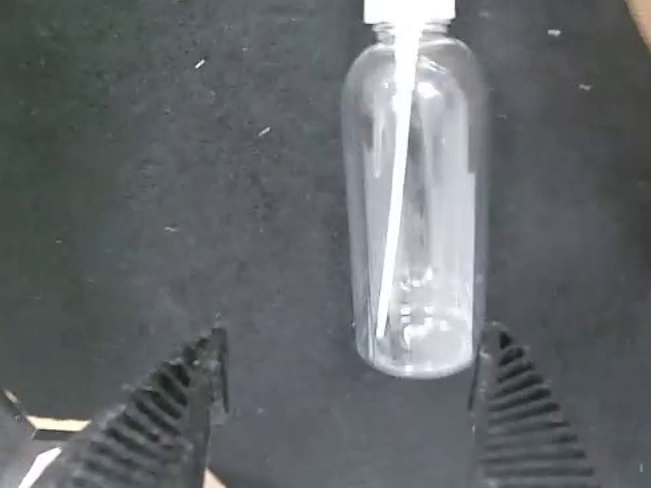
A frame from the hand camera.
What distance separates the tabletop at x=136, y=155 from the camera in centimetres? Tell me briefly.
Its depth is about 20 cm.

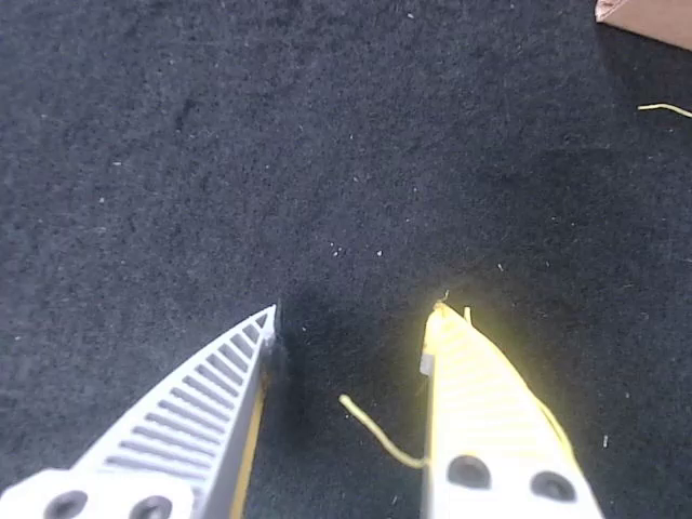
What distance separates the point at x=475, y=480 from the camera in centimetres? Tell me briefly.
Its depth is about 8 cm.

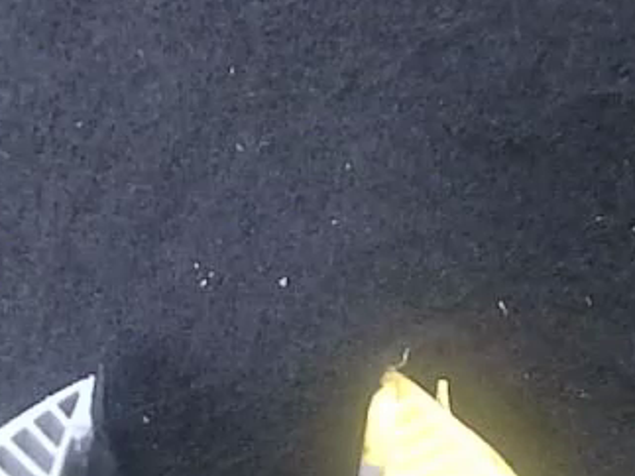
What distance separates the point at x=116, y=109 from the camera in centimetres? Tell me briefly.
Its depth is about 14 cm.

